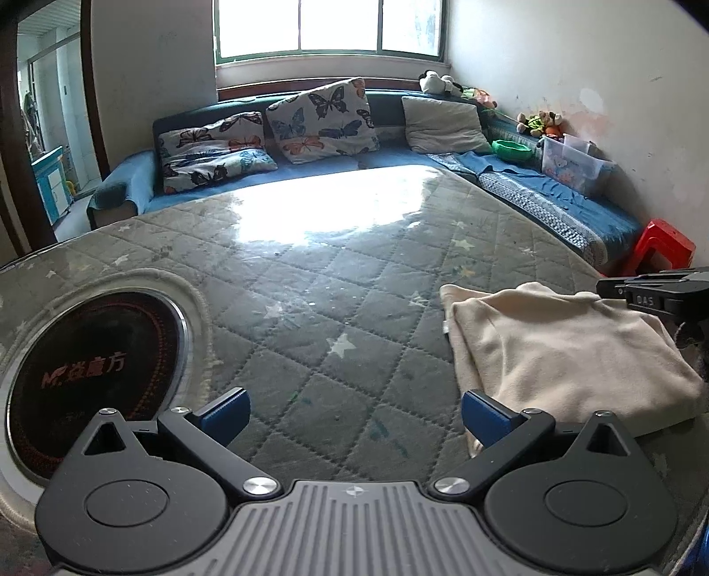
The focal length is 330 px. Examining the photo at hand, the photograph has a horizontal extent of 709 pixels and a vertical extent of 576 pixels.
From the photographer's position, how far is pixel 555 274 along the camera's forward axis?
0.35 metres

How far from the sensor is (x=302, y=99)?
1611 mm

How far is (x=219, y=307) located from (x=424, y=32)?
339.1 centimetres

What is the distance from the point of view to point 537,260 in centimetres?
37.2

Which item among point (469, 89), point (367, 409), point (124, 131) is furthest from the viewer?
point (469, 89)

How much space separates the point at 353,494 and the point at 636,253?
1808 millimetres

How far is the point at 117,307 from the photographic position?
0.29 m

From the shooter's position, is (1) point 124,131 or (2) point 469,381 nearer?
(2) point 469,381

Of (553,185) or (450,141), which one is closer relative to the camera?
(553,185)

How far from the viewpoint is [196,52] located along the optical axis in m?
1.32

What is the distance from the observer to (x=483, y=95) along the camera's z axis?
209.2 cm

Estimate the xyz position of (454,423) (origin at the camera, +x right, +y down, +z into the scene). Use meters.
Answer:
(0.067, 0.076, 0.209)

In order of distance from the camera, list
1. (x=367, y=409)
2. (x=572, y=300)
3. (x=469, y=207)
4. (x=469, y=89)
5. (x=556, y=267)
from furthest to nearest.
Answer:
(x=469, y=89), (x=469, y=207), (x=556, y=267), (x=572, y=300), (x=367, y=409)

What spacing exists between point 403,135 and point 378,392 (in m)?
2.21

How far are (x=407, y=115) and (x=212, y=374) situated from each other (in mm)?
2213

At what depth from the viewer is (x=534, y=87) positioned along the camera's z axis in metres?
1.75

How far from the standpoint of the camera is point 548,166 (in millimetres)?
1661

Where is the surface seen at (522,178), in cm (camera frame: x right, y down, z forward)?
(93.4, -75.4, 158.3)

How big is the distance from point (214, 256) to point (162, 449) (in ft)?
1.05

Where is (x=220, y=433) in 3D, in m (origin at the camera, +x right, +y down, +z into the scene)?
(-0.051, 0.045, 0.109)

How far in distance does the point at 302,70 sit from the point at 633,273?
2690 mm

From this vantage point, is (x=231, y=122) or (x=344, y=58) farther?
(x=344, y=58)

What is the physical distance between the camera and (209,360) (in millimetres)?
245
